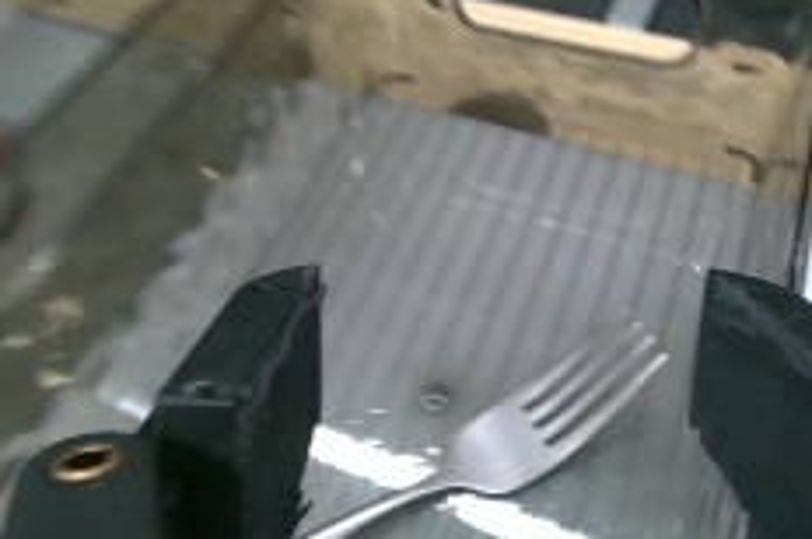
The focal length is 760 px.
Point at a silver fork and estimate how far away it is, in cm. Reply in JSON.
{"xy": [523, 435], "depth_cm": 21.1}
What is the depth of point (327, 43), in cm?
25.9
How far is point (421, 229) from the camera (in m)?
0.258
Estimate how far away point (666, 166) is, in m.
0.265
